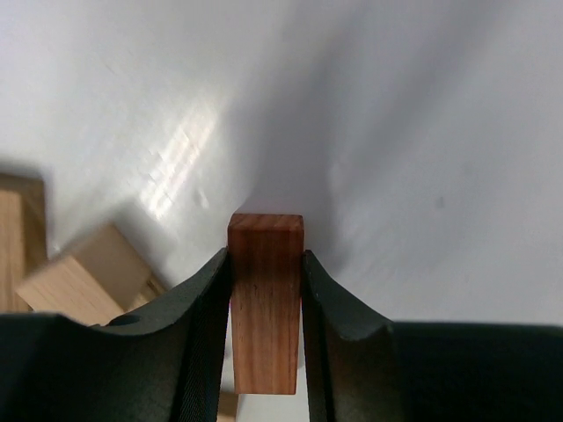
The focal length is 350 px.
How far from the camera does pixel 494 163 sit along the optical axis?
0.438 feet

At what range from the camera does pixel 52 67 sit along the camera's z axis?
0.121 meters

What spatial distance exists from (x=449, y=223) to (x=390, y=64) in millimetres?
69

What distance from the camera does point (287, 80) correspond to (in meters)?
0.122

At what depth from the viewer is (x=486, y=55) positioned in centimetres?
11.9

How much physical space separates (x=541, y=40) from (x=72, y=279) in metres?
0.189

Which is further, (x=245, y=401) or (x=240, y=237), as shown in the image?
(x=245, y=401)

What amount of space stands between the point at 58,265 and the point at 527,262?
0.194 metres

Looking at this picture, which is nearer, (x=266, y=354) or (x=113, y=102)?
(x=113, y=102)

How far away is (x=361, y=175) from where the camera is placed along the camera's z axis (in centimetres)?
13.6

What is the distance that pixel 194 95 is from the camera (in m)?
0.124

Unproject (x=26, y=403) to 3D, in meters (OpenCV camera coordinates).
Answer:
(-0.024, 0.018, 0.032)

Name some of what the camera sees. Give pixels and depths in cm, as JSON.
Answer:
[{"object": "reddish-brown wood block", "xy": [266, 299], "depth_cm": 14.3}]

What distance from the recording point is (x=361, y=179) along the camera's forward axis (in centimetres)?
13.6

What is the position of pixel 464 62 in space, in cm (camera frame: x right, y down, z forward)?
(6.4, -5.3, 11.9)

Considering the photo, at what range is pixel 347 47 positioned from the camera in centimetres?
11.8

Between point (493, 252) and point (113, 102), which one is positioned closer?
point (113, 102)
